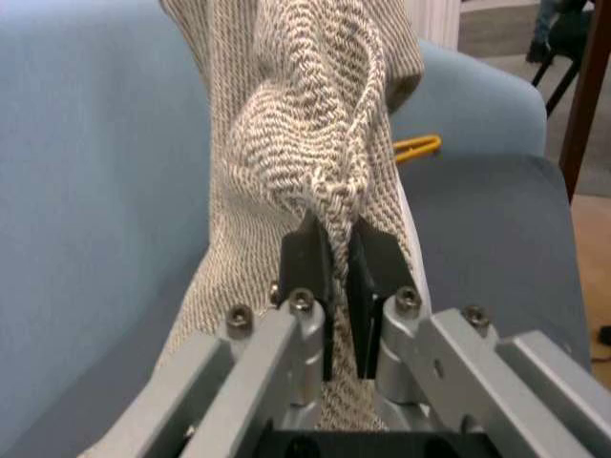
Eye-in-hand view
Question: Checking: how far is point column 317, row 105 from my camera right now in centimetres?
Answer: ~13.6 cm

Question: What is the depth value of point column 287, row 161 in centimetres?
Answer: ~13.3 cm

Question: For this photo, is point column 585, row 99 or point column 254, row 119 closer to the camera?
Answer: Point column 254, row 119

Question: distance camera point column 365, row 353
[centimetres]
Answer: ~10.3 cm

